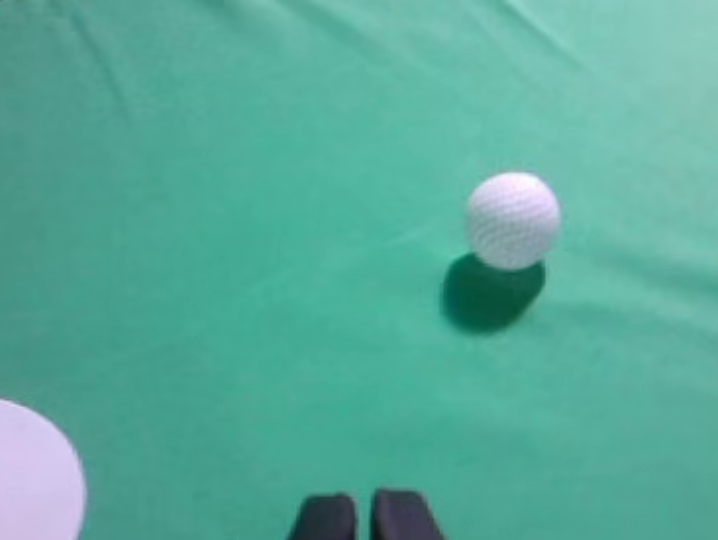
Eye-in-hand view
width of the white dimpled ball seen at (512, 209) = 4 centimetres
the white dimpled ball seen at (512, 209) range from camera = 38 centimetres
